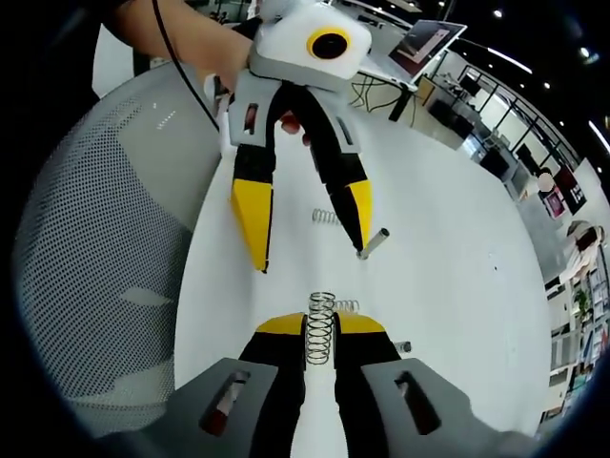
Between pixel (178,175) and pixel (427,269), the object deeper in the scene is pixel (427,269).
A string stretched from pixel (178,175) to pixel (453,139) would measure 471.7 centimeters.
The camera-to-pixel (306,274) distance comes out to 22.0 centimeters.
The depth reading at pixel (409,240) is 28.7 centimeters.
